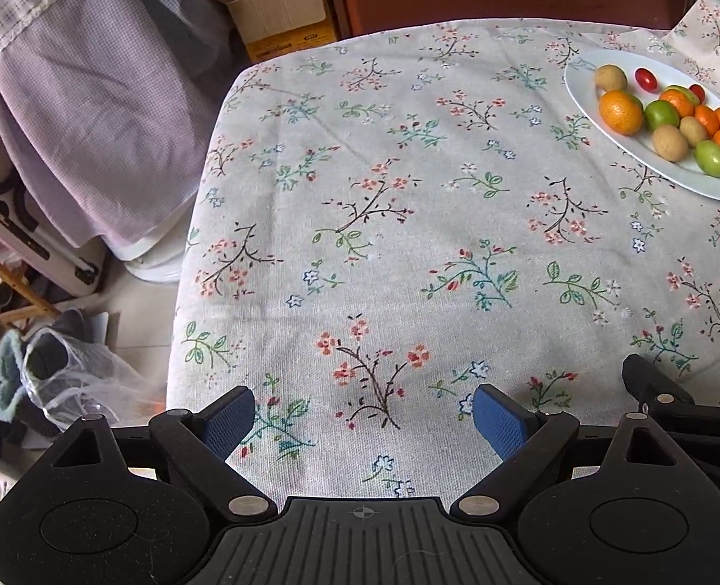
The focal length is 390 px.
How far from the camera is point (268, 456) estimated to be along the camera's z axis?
0.167m

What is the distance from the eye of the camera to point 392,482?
0.155 metres

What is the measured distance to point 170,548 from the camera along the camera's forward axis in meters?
0.046

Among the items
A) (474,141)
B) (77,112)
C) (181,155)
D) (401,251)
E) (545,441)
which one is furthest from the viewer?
(181,155)

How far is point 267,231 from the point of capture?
0.785ft

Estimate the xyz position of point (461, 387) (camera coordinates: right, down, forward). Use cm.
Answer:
(4.7, 4.4, 17.3)

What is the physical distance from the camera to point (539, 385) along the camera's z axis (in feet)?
0.541

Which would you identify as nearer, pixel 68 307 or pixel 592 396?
pixel 592 396

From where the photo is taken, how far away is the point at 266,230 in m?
0.240

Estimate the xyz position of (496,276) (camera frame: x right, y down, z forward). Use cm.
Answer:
(7.2, -0.8, 19.8)

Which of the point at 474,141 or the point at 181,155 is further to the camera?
the point at 181,155

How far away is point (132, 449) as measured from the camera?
82 mm

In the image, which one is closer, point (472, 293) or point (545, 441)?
point (545, 441)

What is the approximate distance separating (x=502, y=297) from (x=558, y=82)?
0.231 meters

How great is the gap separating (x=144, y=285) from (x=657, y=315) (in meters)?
0.778

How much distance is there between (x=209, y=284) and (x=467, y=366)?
6.00 inches

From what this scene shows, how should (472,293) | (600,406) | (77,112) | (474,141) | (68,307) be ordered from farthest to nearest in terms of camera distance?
(68,307) → (77,112) → (474,141) → (472,293) → (600,406)

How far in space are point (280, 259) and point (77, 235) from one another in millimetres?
544

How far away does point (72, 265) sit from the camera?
63.0 centimetres

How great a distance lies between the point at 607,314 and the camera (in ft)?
0.577

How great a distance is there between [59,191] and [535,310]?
61.9cm

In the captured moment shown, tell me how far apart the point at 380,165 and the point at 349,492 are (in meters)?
0.200

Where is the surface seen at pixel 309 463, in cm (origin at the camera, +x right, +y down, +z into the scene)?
(-2.3, 7.7, 16.5)
